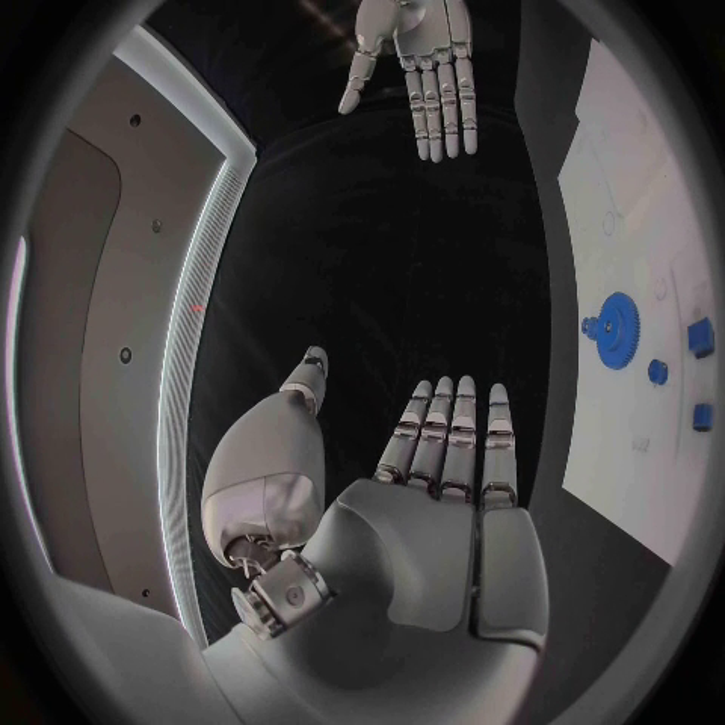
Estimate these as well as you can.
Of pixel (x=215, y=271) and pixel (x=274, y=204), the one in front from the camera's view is pixel (x=274, y=204).
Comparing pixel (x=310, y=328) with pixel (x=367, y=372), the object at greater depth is pixel (x=310, y=328).
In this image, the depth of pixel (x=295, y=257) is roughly 78.6cm.
